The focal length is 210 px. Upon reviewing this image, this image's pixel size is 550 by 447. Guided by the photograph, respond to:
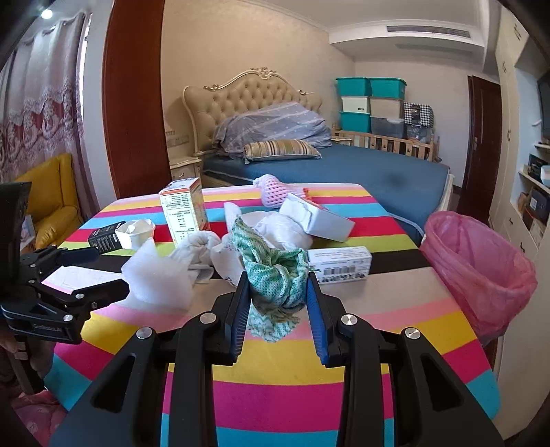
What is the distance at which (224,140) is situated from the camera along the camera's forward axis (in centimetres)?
173.8

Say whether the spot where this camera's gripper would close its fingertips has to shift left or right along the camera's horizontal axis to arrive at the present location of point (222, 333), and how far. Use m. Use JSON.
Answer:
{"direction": "left", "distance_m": 0.022}

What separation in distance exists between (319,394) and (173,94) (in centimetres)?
231.7

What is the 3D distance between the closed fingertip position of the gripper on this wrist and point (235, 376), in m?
0.097

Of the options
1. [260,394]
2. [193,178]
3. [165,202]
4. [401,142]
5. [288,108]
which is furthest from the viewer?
[401,142]

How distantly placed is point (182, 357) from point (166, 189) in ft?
0.902

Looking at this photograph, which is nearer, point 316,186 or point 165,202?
point 165,202

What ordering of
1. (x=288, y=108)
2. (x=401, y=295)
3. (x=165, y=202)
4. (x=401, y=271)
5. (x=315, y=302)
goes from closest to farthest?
(x=315, y=302)
(x=401, y=295)
(x=401, y=271)
(x=165, y=202)
(x=288, y=108)

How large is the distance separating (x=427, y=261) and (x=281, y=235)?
0.723 ft

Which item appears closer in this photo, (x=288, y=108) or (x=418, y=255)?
(x=418, y=255)

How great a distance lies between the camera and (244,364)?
154 mm

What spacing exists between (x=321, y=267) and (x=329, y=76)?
3.887 m

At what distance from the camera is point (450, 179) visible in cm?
148.3

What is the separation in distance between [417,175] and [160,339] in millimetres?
1498

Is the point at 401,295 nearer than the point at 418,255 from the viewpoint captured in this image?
Yes

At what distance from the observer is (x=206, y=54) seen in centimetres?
163.7

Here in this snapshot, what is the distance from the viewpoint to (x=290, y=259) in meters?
0.127

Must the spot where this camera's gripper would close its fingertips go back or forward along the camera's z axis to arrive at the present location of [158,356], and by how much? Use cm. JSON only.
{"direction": "back", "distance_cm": 7.2}

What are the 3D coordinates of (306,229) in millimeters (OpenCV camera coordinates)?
(35, 4, 257)

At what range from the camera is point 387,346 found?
0.203 feet

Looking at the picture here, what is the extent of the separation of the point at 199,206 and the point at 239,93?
223.2 centimetres

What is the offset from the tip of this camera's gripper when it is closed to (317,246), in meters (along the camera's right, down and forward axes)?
(0.057, -0.008, 0.177)

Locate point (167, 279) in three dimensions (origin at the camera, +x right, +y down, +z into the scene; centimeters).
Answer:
(-11.1, 5.3, 19.1)

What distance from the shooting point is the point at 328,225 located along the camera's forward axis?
27.3cm

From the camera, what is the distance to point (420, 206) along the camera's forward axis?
760 mm

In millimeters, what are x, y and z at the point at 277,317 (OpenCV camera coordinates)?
(0, 53, 115)

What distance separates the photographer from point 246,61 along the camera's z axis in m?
1.955
